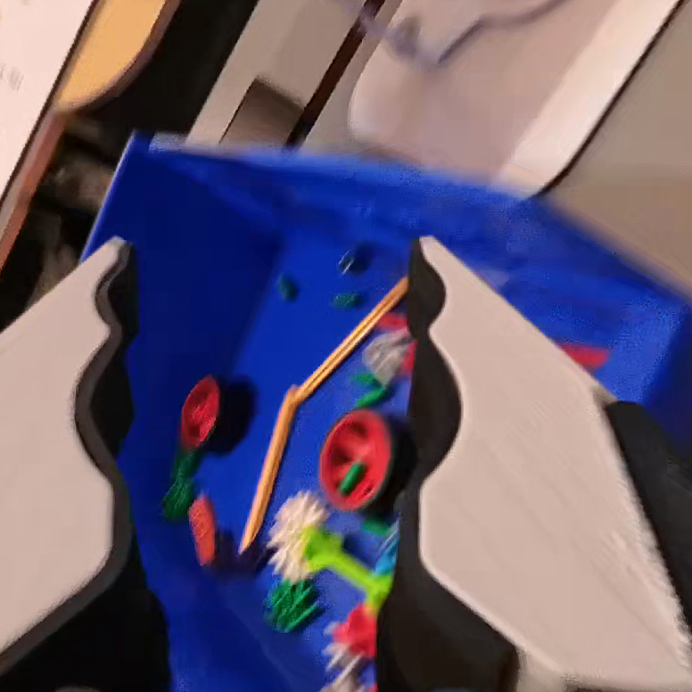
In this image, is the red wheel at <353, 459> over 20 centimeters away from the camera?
yes

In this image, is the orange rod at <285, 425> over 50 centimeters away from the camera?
no

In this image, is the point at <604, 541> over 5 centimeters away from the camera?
yes

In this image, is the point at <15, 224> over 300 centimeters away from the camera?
no

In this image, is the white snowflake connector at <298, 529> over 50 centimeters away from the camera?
no

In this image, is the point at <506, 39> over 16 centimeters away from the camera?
yes

